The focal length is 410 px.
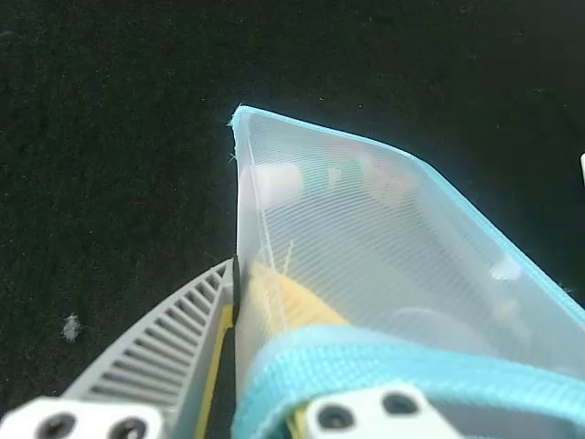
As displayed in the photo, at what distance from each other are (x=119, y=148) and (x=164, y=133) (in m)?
0.03

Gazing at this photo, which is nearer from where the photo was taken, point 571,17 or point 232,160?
point 232,160

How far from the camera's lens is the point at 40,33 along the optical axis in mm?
276

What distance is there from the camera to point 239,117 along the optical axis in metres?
0.27

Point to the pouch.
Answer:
[366, 248]

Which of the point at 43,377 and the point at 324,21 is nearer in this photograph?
the point at 43,377

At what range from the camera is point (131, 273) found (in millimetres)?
232

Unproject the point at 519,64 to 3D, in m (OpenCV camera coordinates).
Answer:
(0.195, -0.122, 0.342)

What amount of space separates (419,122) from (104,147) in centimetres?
21.6

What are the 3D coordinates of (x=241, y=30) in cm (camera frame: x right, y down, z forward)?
(-3.0, -13.4, 30.5)

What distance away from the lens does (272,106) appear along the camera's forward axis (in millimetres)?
288

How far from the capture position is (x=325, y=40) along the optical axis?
316 mm

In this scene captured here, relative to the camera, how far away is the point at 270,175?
9.80 inches

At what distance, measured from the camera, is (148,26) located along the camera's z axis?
292 millimetres

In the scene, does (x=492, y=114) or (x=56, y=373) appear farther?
(x=492, y=114)

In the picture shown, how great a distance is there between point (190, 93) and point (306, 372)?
0.762 ft

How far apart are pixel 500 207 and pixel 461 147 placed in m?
0.05

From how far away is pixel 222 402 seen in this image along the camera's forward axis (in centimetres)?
21.6
